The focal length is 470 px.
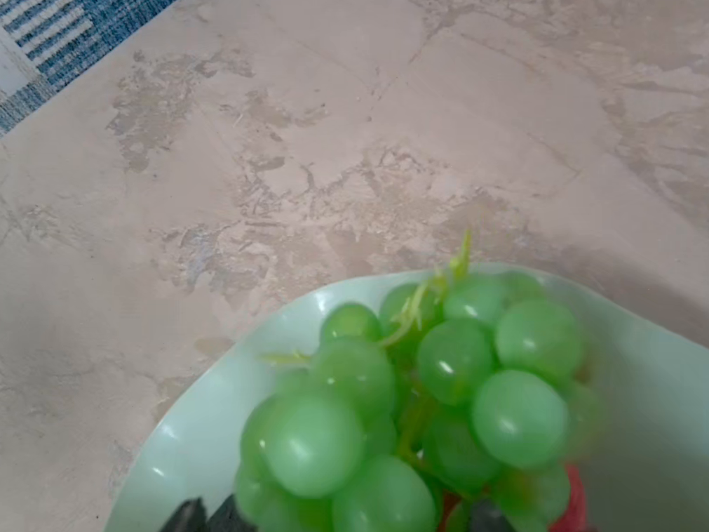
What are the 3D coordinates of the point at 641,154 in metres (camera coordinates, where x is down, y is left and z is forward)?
(-0.055, -0.151, 0.256)

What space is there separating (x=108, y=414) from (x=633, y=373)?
242 mm

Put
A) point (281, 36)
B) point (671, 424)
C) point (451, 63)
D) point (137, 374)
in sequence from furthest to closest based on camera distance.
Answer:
point (281, 36)
point (451, 63)
point (137, 374)
point (671, 424)

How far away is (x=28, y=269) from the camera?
31.2 cm

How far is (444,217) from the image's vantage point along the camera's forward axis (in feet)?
0.86

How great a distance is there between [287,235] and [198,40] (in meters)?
0.23

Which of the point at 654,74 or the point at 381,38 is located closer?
the point at 654,74

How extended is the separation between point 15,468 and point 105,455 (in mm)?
53

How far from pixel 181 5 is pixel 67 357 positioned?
1.070 feet

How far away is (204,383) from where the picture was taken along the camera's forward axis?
17.1 centimetres

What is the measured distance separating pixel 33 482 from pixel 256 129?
235mm

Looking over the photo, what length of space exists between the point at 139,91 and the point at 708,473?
419 millimetres

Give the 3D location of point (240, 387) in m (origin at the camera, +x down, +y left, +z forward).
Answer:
(0.042, 0.043, 0.174)

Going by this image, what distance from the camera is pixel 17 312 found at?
295 millimetres

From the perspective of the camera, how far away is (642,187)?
0.25 metres

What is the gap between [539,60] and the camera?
30.5cm

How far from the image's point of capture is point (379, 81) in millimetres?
327

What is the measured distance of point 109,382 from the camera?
0.26m

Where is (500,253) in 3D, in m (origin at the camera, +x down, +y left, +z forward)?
(-0.006, -0.074, 0.245)

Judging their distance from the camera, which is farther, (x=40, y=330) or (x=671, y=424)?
(x=40, y=330)

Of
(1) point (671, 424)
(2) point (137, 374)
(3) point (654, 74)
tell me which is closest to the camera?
(1) point (671, 424)

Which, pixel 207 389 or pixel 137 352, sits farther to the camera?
pixel 137 352

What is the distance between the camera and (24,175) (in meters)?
0.36
